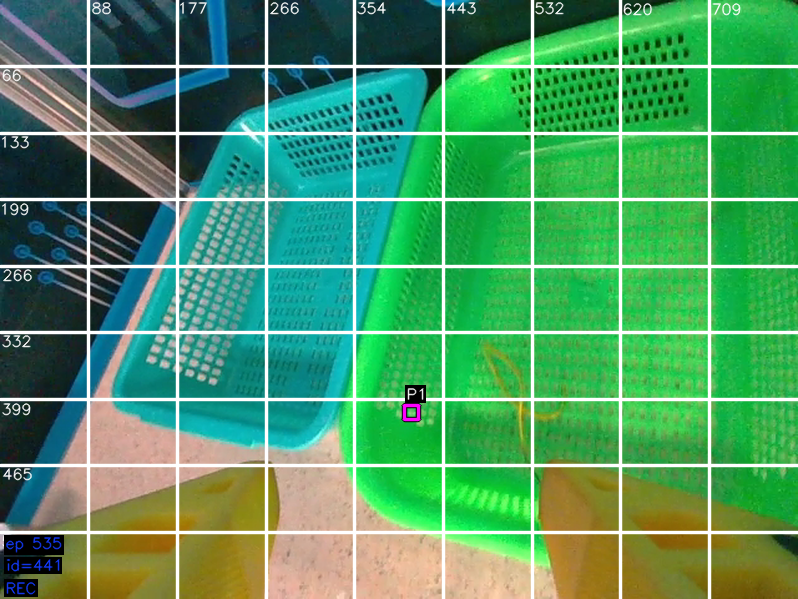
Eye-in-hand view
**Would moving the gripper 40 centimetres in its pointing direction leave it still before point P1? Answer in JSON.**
{"estimate": false}

